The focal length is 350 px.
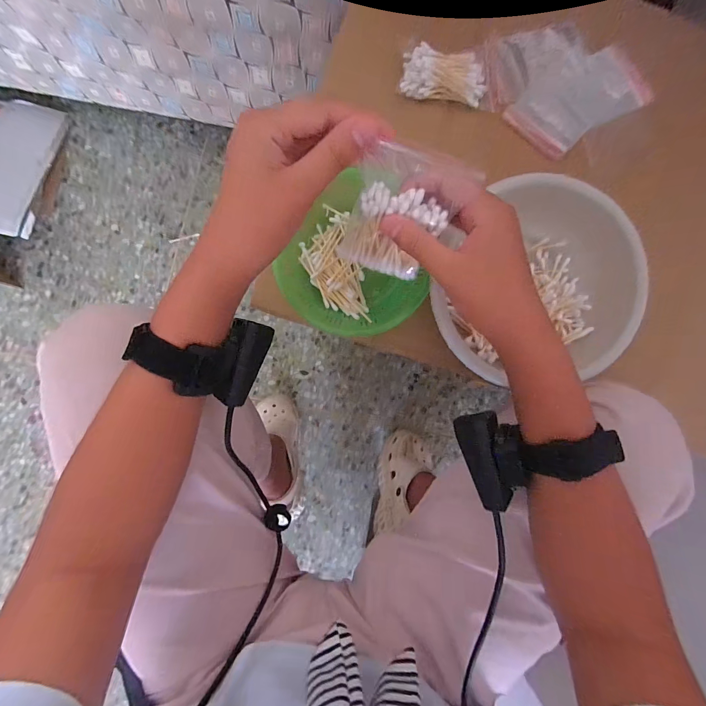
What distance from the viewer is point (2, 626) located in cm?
19.1

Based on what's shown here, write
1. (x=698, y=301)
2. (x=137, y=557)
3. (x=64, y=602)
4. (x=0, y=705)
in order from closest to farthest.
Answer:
(x=0, y=705) → (x=64, y=602) → (x=137, y=557) → (x=698, y=301)

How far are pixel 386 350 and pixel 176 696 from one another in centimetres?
64.1

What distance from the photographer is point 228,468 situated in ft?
1.11

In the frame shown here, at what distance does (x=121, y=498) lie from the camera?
0.23 meters

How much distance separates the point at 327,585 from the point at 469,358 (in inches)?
12.00

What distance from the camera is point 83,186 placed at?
0.80 meters

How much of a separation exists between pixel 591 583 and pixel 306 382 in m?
0.64

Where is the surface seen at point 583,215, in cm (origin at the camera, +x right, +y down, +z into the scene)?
(22.6, -13.5, 34.0)

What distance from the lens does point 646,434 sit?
0.27 metres

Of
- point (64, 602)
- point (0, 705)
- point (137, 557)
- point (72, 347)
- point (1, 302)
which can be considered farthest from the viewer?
point (1, 302)

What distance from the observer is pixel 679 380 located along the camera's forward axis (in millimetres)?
535

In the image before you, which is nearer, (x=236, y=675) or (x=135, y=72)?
(x=236, y=675)

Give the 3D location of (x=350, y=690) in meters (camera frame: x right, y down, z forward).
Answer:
(-0.001, 0.232, 0.239)

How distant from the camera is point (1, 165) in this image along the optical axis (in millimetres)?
756

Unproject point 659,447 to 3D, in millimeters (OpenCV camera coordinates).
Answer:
(245, 75, 277)

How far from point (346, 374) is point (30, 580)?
63.8cm

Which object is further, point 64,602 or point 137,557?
point 137,557

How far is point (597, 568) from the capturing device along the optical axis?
0.770ft

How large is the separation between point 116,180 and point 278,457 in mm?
754

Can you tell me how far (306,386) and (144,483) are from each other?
0.57 m

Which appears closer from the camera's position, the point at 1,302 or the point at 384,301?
the point at 384,301

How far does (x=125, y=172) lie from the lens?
824mm
